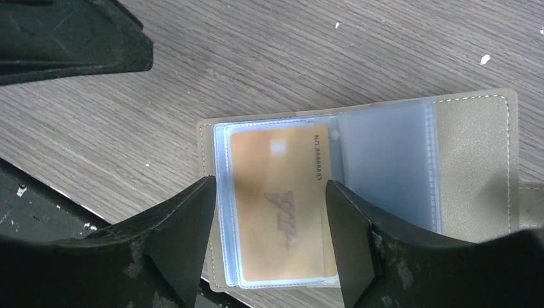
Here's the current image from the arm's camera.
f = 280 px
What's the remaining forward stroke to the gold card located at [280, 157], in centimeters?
1.2 centimeters
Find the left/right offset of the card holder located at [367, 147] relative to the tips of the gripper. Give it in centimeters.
4.8 centimeters right
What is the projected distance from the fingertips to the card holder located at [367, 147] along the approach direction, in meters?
0.005 meters
